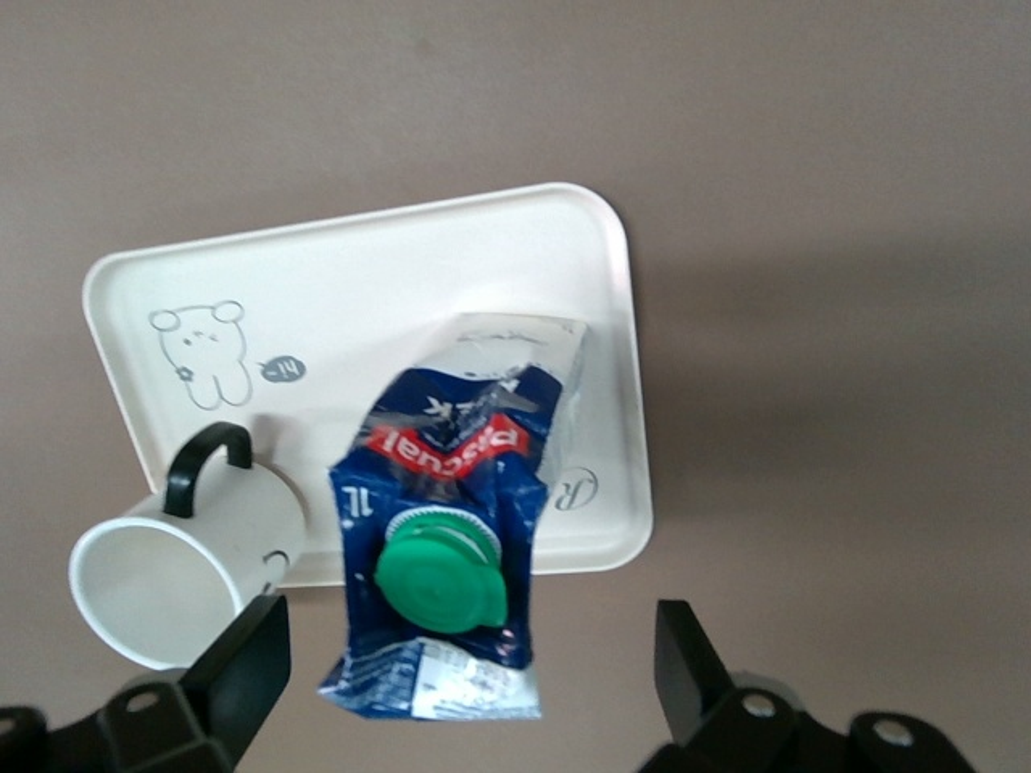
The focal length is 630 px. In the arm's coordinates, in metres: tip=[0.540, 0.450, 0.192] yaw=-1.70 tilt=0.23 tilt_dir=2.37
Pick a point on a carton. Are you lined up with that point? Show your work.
Carton: pixel (435, 532)
Where the gripper would land: (478, 615)
Offset right in the picture ≈ -0.009 m
Offset up in the picture ≈ 0.026 m
Picture right, in the arm's axes = (cos(yaw), sin(yaw)) = (cos(-1.70), sin(-1.70)) = (-0.129, -0.992)
Picture up, in the arm's axes = (-sin(yaw), cos(yaw)) = (0.992, -0.129)
Move = offset right × picture right + offset up × picture up = -0.009 × (-0.129, -0.992) + 0.026 × (0.992, -0.129) = (0.027, 0.006) m
New position = tip + move = (0.540, 0.450) + (0.027, 0.006) = (0.567, 0.456) m
Length of the move = √(0.027² + 0.006²) = 0.028 m
Lined up (within 0.02 m)? 0.028 ≥ 0.02, so no
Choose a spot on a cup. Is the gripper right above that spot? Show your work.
Cup: pixel (186, 564)
Where the gripper would land: (478, 615)
Offset right in the picture ≈ -0.209 m
Offset up in the picture ≈ -0.100 m (measured parallel to the ground, though from here the point appears above the landing spot)
Picture right, in the arm's axes = (cos(yaw), sin(yaw)) = (cos(-1.70), sin(-1.70)) = (-0.129, -0.992)
Picture up, in the arm's axes = (-sin(yaw), cos(yaw)) = (0.992, -0.129)
Move = offset right × picture right + offset up × picture up = -0.209 × (-0.129, -0.992) + (-0.100) × (0.992, -0.129) = (-0.072, 0.220) m
New position = tip + move = (0.540, 0.450) + (-0.072, 0.220) = (0.468, 0.670) m
Length of the move = √((-0.072)² + 0.220²) = 0.231 m
Lined up (within 0.02 m)? 0.231 ≥ 0.02, so no
